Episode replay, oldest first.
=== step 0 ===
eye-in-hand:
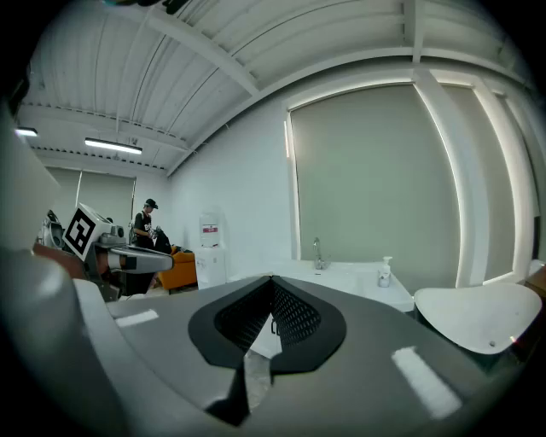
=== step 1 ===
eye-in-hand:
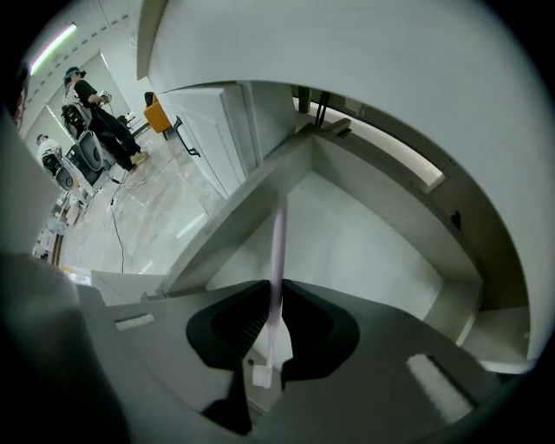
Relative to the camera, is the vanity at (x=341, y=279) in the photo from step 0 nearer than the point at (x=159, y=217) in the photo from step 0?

yes

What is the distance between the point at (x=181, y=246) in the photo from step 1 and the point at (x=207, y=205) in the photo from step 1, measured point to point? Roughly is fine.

The distance of the point at (x=181, y=246) in the photo from step 1 from the point at (x=207, y=205) in the photo from step 1 is about 1 ft.

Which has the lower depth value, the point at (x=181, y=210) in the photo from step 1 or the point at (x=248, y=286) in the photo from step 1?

Looking at the point at (x=181, y=210) in the photo from step 1 and the point at (x=248, y=286) in the photo from step 1, the camera sits closer to the point at (x=248, y=286) in the photo from step 1.

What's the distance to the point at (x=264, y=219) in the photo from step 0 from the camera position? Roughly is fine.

Relative to the camera, the point at (x=264, y=219) in the photo from step 0 sits at a depth of 4 ft.

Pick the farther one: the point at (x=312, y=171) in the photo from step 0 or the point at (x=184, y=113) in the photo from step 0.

Seen from the camera, of the point at (x=312, y=171) in the photo from step 0 and the point at (x=184, y=113) in the photo from step 0 the further one is the point at (x=184, y=113) in the photo from step 0.

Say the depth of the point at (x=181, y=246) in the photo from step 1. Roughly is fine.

From the lens, the point at (x=181, y=246) in the photo from step 1 is about 2 ft away.

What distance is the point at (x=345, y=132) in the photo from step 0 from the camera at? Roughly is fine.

The point at (x=345, y=132) in the photo from step 0 appears at a camera distance of 3 ft.

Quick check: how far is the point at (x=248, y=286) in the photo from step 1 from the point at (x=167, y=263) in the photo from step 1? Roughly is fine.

The Euclidean distance from the point at (x=248, y=286) in the photo from step 1 to the point at (x=167, y=263) in the photo from step 1 measures 3 ft.

